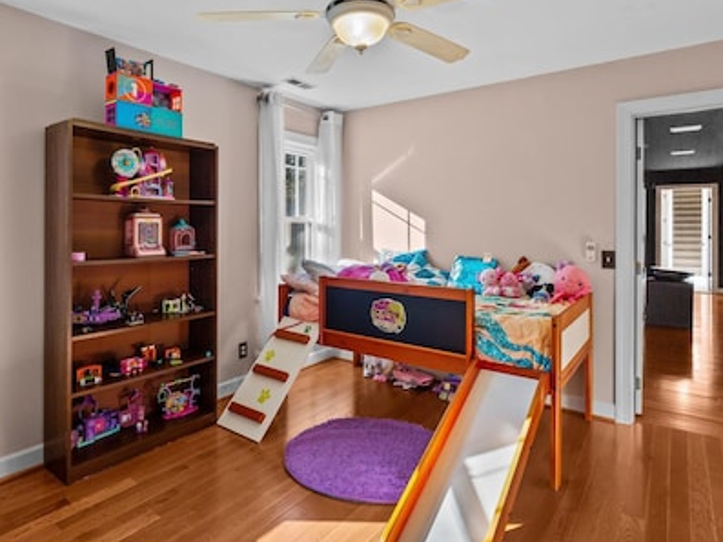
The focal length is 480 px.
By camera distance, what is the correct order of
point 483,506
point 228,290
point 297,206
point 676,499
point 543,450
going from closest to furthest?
point 483,506 → point 676,499 → point 543,450 → point 228,290 → point 297,206

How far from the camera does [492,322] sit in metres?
2.67

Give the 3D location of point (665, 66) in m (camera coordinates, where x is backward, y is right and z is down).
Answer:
(-3.12, 1.94, -1.33)

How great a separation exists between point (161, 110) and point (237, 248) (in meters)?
1.29

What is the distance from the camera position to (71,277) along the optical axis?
243 centimetres

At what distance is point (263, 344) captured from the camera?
13.0 ft

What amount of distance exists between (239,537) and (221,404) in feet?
4.92

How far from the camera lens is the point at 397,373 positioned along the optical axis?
13.4ft

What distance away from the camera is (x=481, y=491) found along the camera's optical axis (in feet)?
7.08

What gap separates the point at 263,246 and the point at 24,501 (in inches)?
85.2

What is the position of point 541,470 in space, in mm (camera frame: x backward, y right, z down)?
(-2747, 956, 1056)

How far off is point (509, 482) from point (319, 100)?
3388mm

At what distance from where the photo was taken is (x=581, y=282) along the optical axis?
3317mm

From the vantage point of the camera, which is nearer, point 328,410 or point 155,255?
point 155,255

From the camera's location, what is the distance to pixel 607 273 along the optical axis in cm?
338

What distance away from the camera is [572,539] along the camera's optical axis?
7.13 feet

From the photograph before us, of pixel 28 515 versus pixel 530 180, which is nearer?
pixel 28 515

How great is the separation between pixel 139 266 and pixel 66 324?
0.65 meters

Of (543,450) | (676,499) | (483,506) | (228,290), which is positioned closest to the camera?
(483,506)

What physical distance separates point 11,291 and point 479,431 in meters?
2.50

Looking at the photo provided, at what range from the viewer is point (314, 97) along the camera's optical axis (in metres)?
4.10

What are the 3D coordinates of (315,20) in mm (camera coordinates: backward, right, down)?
(-2564, -259, -1398)

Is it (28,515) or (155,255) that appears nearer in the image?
(28,515)
